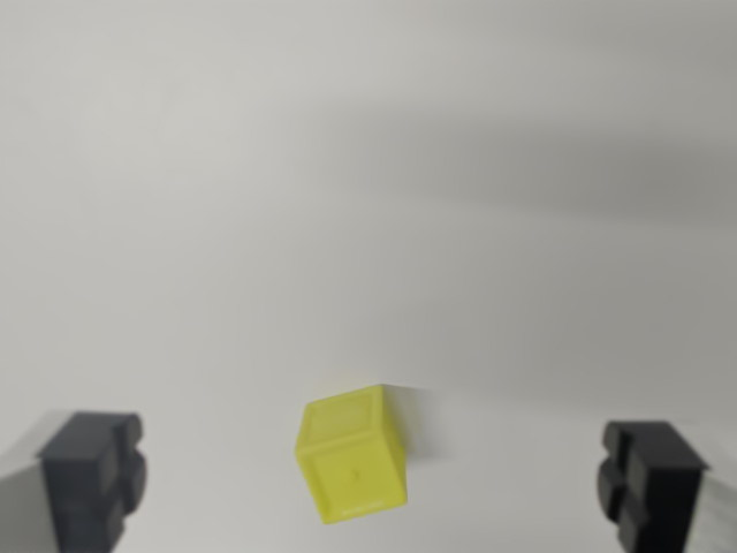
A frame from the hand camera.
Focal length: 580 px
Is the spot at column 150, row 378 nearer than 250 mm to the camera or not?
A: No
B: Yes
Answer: A
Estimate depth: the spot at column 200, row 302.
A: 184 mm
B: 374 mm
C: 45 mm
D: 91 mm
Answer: B
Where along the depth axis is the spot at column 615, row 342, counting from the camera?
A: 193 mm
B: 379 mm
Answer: B
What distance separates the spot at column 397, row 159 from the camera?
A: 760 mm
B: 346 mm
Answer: B
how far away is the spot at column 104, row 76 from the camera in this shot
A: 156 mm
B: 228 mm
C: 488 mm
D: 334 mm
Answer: D
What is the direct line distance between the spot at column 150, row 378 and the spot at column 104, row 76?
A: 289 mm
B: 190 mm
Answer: B
